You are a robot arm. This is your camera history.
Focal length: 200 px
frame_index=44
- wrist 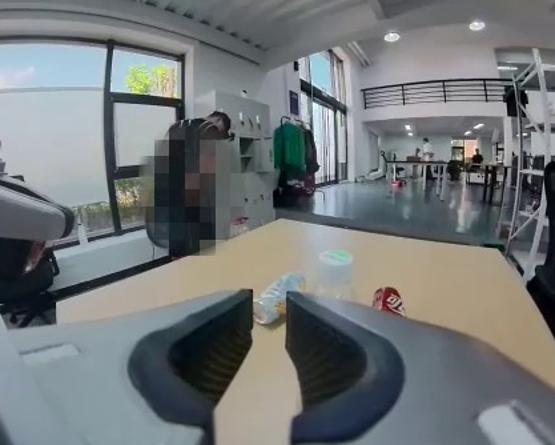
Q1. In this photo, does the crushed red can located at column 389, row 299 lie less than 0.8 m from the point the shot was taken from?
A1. Yes

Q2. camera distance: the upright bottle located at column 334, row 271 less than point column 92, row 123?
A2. Yes

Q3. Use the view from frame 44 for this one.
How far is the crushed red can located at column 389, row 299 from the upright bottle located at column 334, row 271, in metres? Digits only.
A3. 0.29

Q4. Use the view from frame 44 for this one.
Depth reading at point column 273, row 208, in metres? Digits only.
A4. 3.07

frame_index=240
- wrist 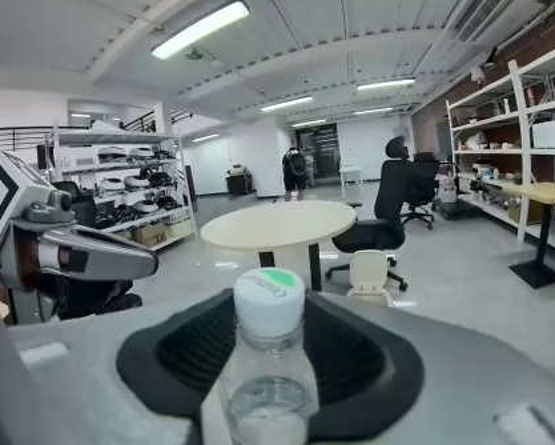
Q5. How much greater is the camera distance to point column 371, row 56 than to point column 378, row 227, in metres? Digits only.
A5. 1.32

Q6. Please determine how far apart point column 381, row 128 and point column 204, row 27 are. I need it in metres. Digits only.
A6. 5.23

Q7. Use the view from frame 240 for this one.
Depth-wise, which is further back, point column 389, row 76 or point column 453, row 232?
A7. point column 389, row 76

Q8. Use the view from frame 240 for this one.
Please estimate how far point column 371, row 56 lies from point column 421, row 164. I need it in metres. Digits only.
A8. 1.99

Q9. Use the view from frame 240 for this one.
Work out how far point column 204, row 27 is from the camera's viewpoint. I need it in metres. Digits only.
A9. 1.21

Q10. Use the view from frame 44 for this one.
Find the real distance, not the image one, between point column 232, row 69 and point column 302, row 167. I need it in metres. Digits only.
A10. 1.84

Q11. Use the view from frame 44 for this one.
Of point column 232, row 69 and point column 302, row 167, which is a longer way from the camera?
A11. point column 302, row 167

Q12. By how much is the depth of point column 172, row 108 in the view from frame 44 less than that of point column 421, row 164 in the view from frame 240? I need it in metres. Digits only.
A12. 0.42

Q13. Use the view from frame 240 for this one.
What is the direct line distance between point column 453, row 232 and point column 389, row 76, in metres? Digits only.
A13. 3.47

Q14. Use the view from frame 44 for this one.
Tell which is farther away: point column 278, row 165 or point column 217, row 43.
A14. point column 278, row 165

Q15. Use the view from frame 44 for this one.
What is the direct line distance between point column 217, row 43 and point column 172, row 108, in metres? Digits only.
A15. 1.07

